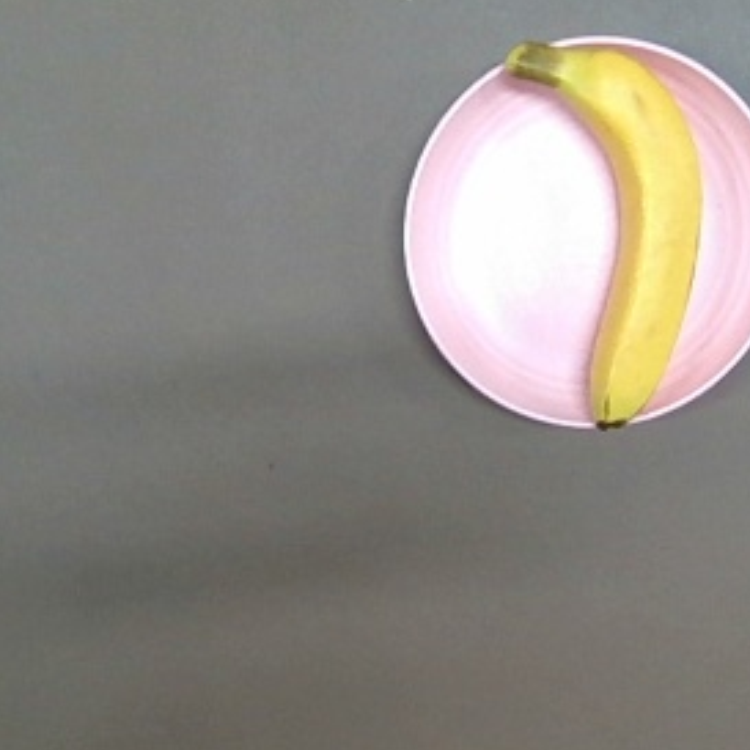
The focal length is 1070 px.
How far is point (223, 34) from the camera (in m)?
0.551
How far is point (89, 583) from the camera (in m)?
0.630
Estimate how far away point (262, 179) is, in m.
0.568
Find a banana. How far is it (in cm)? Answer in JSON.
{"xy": [641, 215], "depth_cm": 52.1}
